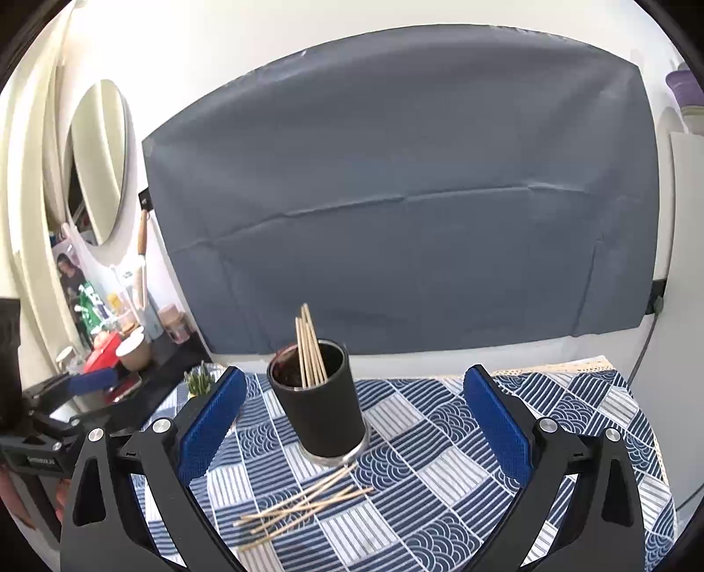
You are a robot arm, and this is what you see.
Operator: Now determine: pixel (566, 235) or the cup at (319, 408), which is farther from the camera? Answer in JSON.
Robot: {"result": "pixel (566, 235)"}
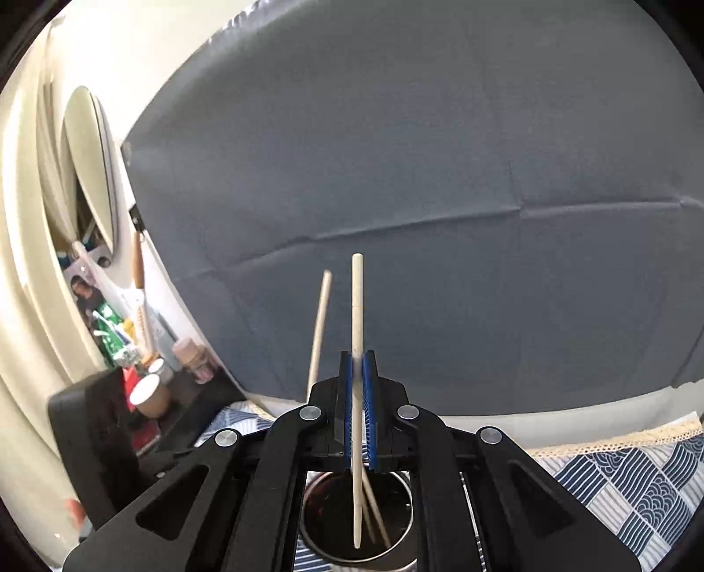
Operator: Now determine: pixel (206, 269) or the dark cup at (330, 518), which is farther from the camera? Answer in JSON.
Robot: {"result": "pixel (206, 269)"}
